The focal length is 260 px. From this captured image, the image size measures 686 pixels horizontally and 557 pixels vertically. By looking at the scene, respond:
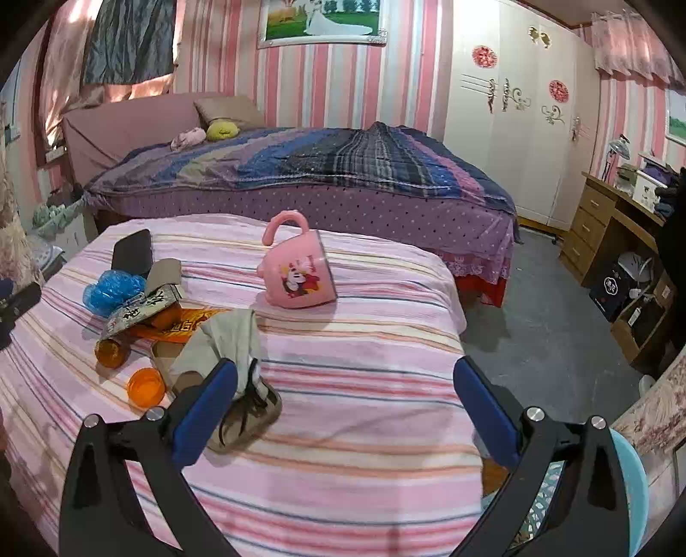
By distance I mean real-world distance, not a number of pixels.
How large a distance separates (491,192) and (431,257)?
0.553 metres

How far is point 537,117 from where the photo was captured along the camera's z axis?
1417 mm

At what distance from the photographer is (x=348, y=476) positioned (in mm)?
146

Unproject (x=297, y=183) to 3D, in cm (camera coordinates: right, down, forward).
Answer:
(-14.4, -30.5, 77.5)

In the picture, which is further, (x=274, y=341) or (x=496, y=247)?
(x=496, y=247)

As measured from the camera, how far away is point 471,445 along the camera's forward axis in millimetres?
168

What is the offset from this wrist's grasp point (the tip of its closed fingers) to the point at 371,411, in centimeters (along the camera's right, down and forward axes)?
(2.0, 6.4, 5.7)

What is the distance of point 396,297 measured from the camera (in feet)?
0.975

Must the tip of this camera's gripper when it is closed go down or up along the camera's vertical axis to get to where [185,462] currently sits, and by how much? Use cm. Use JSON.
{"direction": "down", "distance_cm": 1.7}

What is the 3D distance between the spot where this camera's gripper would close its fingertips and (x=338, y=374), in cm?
9.4

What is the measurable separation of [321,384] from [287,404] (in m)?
0.034

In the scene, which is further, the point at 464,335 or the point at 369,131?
the point at 369,131

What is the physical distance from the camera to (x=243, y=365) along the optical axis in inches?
7.33

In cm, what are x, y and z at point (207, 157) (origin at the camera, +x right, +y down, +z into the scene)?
(-58.6, -53.2, 94.2)

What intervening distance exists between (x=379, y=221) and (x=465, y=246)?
0.952 ft

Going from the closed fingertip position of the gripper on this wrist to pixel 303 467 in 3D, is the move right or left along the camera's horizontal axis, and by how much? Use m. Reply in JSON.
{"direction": "left", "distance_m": 0.029}

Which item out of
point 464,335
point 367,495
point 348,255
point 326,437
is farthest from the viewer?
point 464,335

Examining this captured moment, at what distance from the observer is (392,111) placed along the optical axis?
2.170 metres

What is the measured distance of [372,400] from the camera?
0.194 meters

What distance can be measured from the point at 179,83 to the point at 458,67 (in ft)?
7.787

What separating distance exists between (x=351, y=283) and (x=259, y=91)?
2891 millimetres

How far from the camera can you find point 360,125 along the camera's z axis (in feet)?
7.559

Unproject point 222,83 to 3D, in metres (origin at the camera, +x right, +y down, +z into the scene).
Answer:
(-1.358, -2.215, 2.103)

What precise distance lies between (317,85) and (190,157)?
1.823 metres

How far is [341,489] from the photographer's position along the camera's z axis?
13.8 centimetres

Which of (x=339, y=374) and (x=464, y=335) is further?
(x=464, y=335)

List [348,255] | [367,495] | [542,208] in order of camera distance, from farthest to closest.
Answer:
[542,208], [348,255], [367,495]
